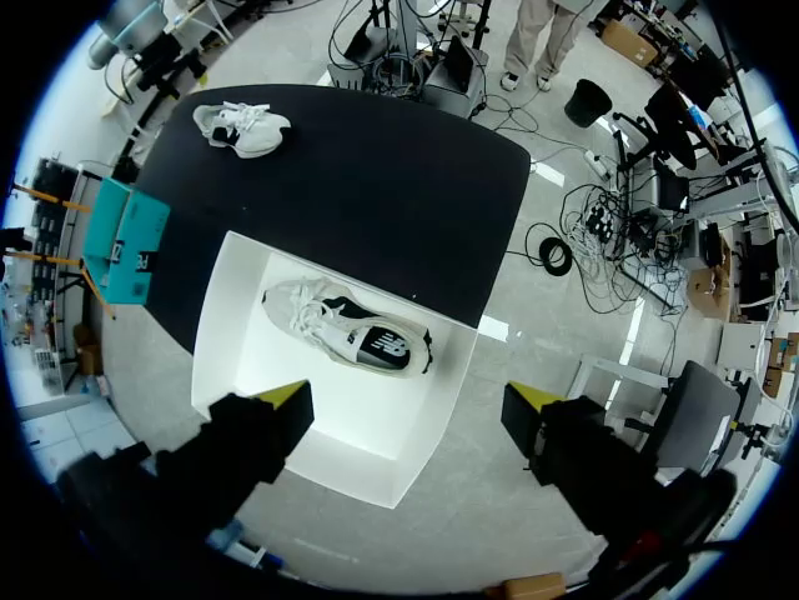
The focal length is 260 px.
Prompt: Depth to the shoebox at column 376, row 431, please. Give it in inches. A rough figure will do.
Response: About 17 inches.

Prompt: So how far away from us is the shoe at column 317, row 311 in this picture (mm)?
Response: Roughly 372 millimeters.

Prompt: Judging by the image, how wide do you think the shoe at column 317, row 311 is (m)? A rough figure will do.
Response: About 0.09 meters across.

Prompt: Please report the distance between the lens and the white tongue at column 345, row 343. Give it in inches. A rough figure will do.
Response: Close to 14 inches.

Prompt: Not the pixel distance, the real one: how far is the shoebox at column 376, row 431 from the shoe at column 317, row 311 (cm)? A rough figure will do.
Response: About 25 centimeters, straight-line.

